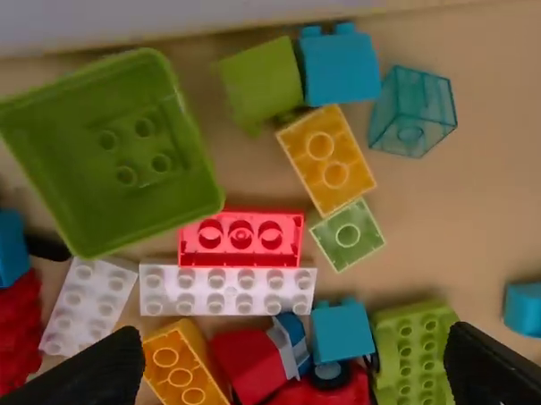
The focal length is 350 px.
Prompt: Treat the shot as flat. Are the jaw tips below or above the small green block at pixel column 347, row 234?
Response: below

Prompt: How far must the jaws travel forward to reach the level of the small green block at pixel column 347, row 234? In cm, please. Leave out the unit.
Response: 9.2

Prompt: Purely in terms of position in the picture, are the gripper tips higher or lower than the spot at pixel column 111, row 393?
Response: higher

